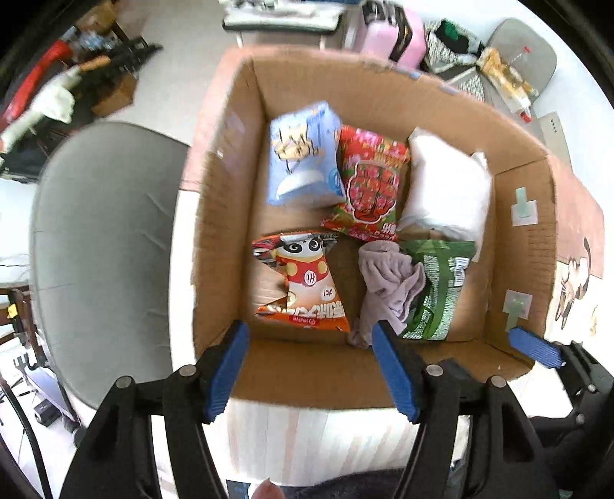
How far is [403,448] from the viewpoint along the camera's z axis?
27.8cm

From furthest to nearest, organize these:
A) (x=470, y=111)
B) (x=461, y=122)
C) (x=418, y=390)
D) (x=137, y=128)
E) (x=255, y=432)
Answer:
(x=255, y=432)
(x=137, y=128)
(x=461, y=122)
(x=470, y=111)
(x=418, y=390)

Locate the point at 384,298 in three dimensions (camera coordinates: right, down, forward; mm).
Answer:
(69, 34, 204)

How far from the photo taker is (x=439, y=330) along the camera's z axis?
0.696 feet

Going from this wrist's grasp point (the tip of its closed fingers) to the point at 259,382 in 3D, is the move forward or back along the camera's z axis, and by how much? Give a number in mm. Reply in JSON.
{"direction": "forward", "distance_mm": 29}

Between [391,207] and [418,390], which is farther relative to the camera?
[391,207]

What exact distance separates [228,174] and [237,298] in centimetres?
12.3

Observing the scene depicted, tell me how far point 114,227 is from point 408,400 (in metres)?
0.32

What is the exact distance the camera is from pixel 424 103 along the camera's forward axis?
6.36 inches

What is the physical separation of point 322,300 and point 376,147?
0.520 ft

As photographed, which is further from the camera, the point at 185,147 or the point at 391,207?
the point at 185,147

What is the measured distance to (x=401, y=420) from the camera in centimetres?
27.2

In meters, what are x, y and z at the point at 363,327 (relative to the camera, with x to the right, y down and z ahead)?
(0.055, 0.067, 0.225)

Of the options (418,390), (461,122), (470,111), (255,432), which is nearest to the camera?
(418,390)

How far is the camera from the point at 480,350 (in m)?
0.22

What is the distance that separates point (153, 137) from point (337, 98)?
25.0 centimetres

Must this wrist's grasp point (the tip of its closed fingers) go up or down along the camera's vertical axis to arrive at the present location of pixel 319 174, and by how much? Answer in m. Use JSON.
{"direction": "up", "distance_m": 0.107}

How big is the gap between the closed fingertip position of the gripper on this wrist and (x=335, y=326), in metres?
0.08

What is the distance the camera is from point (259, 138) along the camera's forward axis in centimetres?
22.0

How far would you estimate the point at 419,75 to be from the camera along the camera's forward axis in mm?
128

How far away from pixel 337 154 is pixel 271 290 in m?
0.15

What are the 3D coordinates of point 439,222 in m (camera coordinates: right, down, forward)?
(0.128, -0.038, 0.202)

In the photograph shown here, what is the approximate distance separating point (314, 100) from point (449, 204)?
16.4 cm

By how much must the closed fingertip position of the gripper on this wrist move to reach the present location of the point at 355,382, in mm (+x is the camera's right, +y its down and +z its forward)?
(39, 65, 42)

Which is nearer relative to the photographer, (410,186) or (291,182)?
(291,182)

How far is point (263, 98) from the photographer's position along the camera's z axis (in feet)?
0.62

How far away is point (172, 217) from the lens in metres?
0.31
